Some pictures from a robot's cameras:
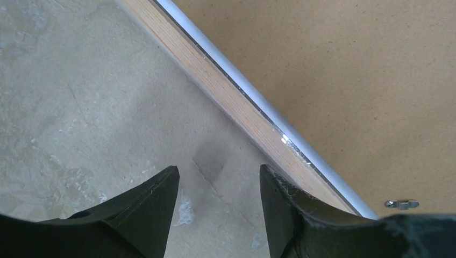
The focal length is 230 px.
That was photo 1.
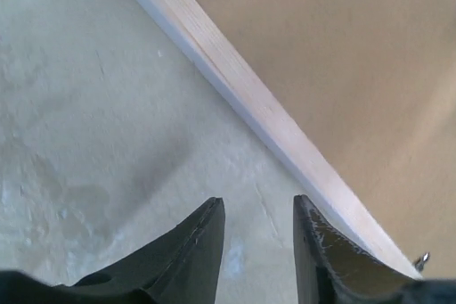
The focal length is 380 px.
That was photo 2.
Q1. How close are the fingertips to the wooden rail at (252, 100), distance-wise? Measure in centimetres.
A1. 5.8

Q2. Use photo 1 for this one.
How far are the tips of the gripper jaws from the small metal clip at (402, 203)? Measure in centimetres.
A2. 18.2

